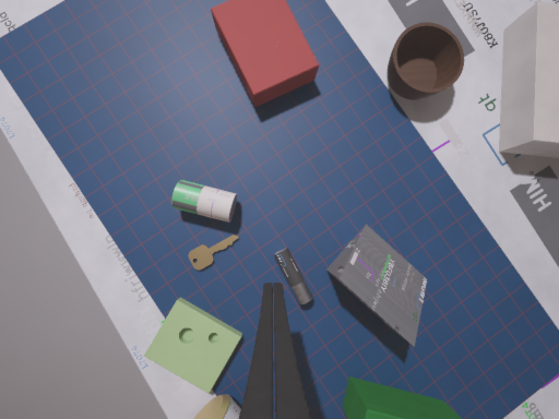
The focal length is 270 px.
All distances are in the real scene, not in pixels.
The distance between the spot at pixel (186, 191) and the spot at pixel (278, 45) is 15 cm.
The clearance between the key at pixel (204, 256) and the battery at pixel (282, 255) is 4 cm.
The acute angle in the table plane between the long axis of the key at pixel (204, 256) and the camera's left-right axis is 29°.
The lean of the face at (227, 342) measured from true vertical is 90°.
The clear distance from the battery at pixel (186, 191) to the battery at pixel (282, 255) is 5 cm.
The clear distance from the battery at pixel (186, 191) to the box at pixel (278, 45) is 9 cm.
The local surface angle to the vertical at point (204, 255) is 89°.
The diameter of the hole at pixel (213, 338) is 1 cm.
